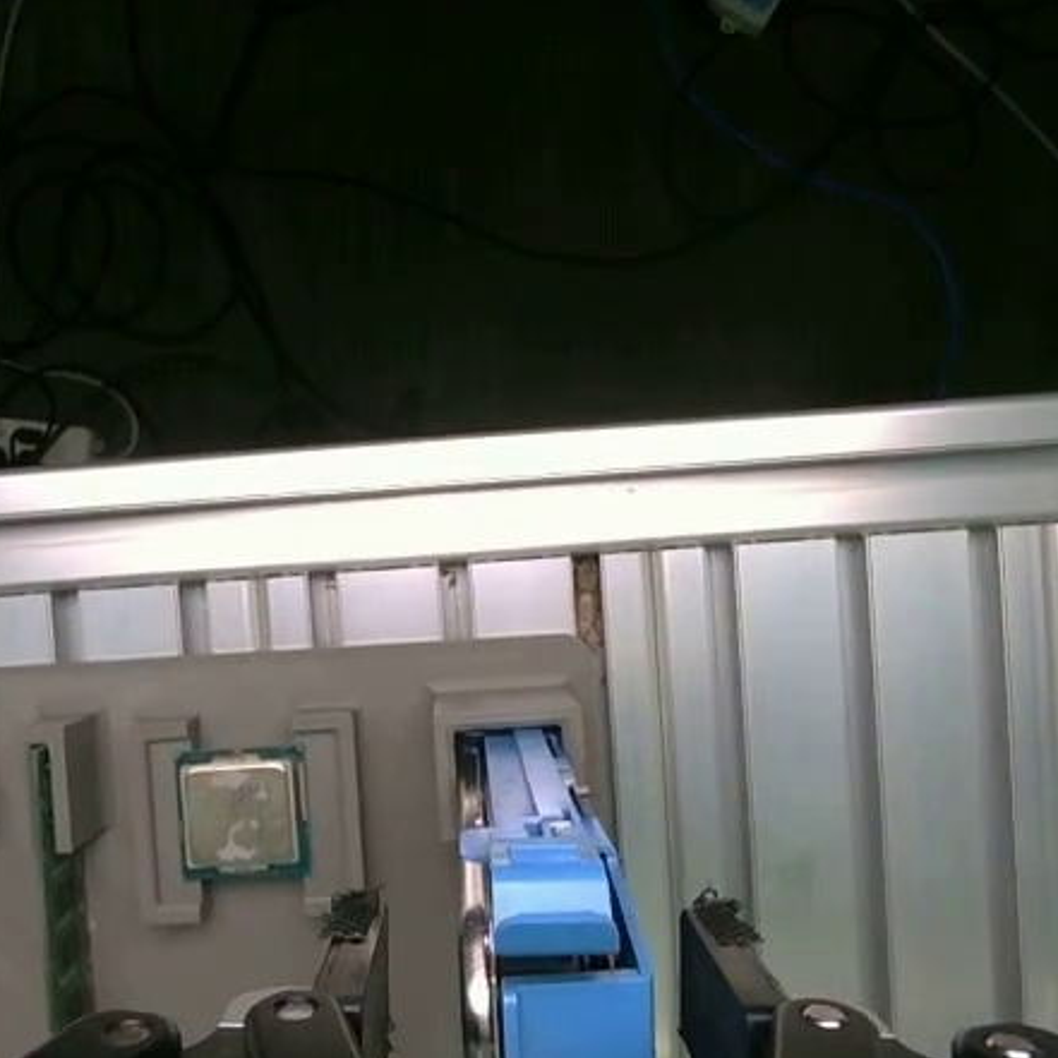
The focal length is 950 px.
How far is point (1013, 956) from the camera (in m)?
0.284
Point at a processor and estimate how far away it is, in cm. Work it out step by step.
Pixel: (243, 812)
Opposite edges: (181, 819), (306, 811)
Apparent span = √((306 − 181)² + (819 − 811)²) = 125 px
True span ≈ 3.6 cm
Distance from the camera = focal length × true span ÷ apparent span = 950 × 3.6 ÷ 125 = 27.4 cm
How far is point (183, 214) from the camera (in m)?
1.107
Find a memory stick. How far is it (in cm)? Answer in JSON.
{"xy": [51, 912], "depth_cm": 25.9}
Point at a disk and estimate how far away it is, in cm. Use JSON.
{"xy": [557, 994], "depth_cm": 12.8}
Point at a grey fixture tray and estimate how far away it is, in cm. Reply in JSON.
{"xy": [397, 687], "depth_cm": 27.9}
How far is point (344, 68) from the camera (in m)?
1.092
